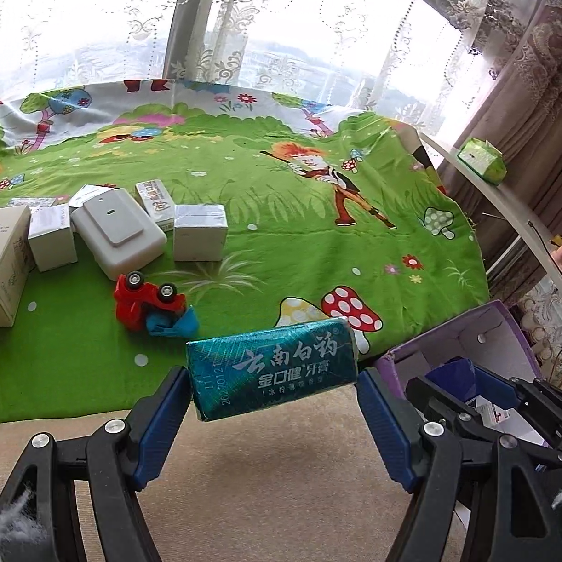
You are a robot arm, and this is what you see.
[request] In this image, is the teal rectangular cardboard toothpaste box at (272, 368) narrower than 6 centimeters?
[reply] Yes
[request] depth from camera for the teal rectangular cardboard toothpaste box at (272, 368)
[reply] Around 10 centimeters
